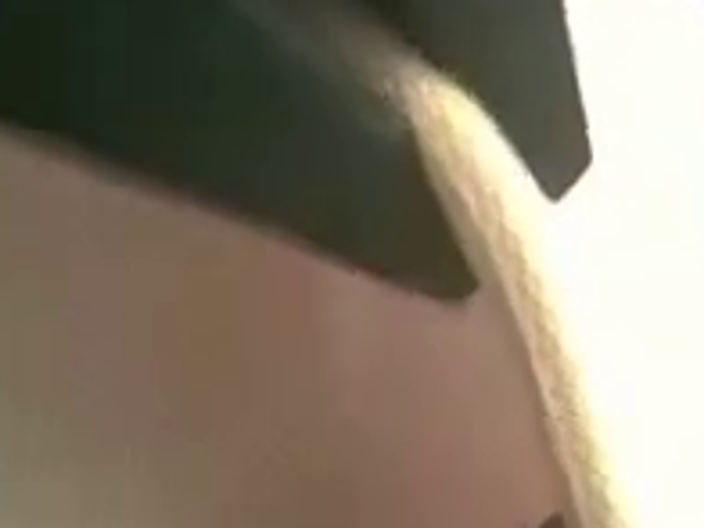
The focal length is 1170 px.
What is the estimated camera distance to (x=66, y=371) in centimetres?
14.4

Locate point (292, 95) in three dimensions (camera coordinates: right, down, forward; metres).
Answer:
(-0.003, -0.010, 0.072)

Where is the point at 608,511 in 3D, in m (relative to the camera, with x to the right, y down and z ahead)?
(0.016, 0.016, 0.072)

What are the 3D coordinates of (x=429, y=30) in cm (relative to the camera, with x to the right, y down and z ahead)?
(0.5, -1.4, 7.2)

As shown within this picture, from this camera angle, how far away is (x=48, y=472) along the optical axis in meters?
0.145

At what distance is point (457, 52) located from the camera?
2.87 inches

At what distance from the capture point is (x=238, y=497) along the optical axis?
0.451 ft

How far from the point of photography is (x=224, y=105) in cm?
7.2

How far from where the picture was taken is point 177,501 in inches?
5.53

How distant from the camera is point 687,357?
8.5 cm

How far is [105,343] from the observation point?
14.2cm

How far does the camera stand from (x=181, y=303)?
13.7 cm
